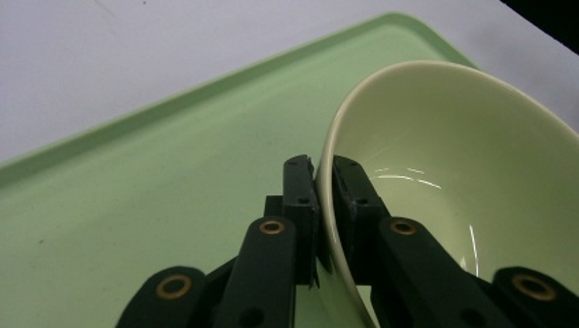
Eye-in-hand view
The photo places the spot at (38,279) at a depth of 5 inches.
In this image, the depth of the spot at (63,269) is roughly 5 inches.
The camera is separated from the spot at (257,123) by 7 inches.
The spot at (564,258) has a depth from the camera of 5 inches.
